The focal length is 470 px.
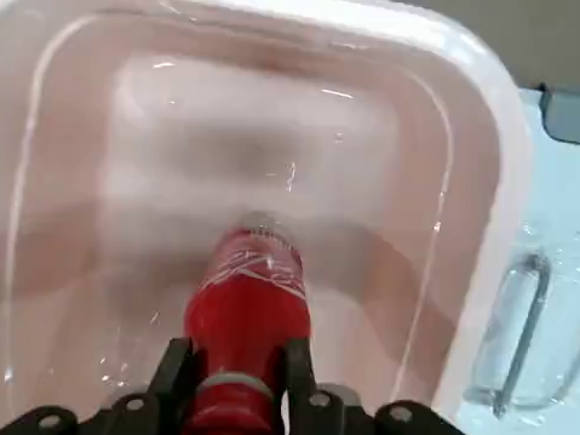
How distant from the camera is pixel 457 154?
0.696 ft

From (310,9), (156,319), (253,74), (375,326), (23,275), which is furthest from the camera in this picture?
(156,319)

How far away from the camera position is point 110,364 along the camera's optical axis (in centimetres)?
35.0

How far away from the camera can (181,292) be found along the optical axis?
0.34m

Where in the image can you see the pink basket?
[460, 81]

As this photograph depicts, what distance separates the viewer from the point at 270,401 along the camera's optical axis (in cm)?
12.8

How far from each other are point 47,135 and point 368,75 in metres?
0.19

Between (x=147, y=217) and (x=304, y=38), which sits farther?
(x=147, y=217)

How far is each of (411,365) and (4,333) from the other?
0.21 m

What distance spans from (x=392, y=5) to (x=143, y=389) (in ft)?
0.48

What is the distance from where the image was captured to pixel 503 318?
1.122 ft

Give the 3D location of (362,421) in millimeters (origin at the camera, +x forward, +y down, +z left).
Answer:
(110, 47, -16)

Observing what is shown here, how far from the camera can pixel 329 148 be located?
12.16 inches

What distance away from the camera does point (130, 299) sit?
34.0 centimetres

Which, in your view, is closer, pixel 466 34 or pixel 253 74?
pixel 466 34

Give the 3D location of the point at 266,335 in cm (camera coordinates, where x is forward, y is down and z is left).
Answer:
(15.6, 3.8, 0.8)

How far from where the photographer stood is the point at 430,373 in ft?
0.73

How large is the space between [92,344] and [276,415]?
26.0cm
